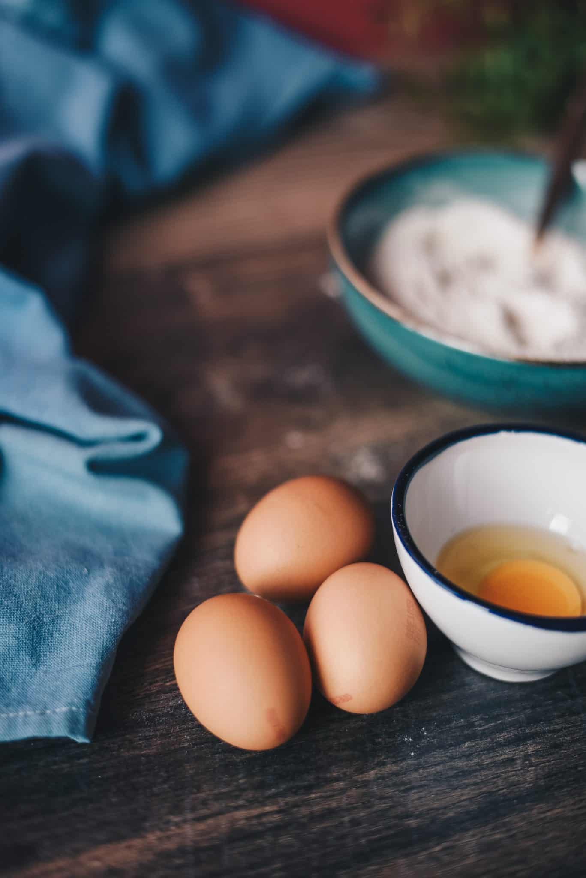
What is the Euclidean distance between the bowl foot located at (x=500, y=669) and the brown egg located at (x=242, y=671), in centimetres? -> About 9.3 cm
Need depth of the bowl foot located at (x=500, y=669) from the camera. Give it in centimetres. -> About 36.5 cm
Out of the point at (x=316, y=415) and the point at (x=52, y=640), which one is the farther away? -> The point at (x=316, y=415)
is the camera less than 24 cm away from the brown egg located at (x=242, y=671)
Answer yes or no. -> No
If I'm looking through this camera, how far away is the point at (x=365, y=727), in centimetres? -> About 36.1 cm
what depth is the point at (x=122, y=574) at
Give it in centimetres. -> About 39.2 cm
